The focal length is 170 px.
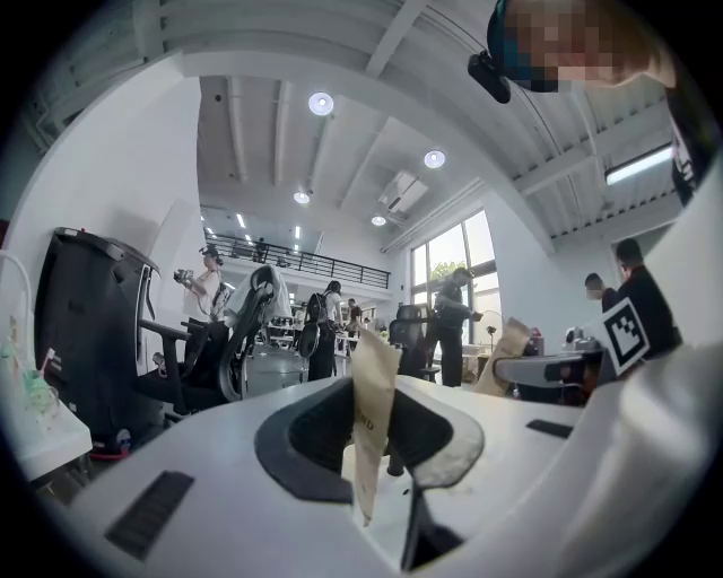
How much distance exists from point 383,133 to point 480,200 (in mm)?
3176

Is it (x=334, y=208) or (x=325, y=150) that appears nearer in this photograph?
(x=325, y=150)

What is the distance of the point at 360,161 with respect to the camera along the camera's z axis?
181.47 inches

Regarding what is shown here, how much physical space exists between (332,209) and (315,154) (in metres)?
2.233

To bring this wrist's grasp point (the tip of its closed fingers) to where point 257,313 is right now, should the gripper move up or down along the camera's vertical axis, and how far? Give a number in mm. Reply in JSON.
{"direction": "down", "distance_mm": 77}

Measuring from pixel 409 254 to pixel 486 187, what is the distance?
3346 mm

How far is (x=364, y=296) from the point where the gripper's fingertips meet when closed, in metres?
6.373

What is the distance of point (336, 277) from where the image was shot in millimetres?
6234

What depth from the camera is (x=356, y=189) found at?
5.543 metres

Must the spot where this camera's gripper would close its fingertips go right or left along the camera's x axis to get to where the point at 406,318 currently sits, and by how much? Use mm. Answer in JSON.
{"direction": "right", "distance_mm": 400}

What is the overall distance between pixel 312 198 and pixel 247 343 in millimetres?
6617

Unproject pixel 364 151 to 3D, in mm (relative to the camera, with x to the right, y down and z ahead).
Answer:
(36, -4131, 4280)

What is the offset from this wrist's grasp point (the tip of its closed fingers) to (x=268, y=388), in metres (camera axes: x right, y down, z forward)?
(-1.229, 1.232, 1.737)

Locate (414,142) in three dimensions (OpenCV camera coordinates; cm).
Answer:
(138.0, -399.3, 367.3)

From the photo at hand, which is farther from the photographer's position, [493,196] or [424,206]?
[424,206]

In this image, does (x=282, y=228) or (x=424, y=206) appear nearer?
(x=424, y=206)

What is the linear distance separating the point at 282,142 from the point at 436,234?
18.985 feet

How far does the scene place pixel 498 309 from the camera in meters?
3.255

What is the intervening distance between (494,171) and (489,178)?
109 millimetres

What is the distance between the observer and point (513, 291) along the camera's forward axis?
285.9cm

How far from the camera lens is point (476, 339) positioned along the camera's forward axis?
344.8cm

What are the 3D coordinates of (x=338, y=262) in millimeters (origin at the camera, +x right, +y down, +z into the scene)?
(-940, -1029, 6364)

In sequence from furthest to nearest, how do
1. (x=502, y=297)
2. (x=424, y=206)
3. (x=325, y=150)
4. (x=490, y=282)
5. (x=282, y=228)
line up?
(x=282, y=228) > (x=424, y=206) > (x=325, y=150) > (x=490, y=282) > (x=502, y=297)

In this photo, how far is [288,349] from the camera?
5.070m

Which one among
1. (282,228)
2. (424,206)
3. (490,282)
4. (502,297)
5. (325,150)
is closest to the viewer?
(502,297)

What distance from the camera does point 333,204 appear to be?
252.06 inches

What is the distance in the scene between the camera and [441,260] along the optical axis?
5.137 metres
